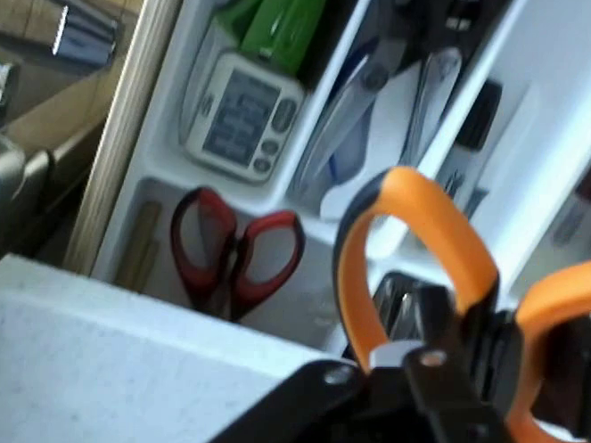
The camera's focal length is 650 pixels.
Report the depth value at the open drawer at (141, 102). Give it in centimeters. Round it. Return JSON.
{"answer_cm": 42}
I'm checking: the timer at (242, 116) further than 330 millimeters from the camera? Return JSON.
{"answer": true}
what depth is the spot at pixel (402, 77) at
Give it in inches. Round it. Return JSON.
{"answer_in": 18}
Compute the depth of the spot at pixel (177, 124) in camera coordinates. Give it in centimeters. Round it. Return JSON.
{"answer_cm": 47}
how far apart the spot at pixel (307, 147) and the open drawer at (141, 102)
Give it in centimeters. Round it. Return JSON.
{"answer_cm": 12}
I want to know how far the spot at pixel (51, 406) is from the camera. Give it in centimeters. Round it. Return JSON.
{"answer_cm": 39}
